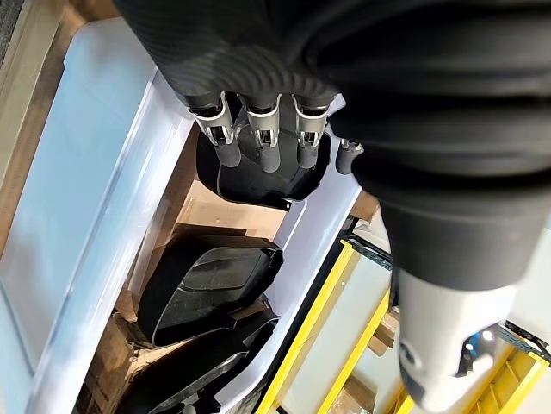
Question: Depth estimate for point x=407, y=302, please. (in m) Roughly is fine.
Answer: Close to 0.07 meters.

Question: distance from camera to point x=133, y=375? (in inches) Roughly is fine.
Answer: The camera is 13 inches from point x=133, y=375.

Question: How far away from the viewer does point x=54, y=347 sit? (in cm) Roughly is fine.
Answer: Estimated at 19 centimeters.

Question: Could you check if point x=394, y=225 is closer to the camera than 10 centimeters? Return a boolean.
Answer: True

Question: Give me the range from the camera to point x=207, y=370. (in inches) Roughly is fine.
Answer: It's 14 inches away.

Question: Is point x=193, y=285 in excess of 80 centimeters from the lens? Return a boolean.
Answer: False

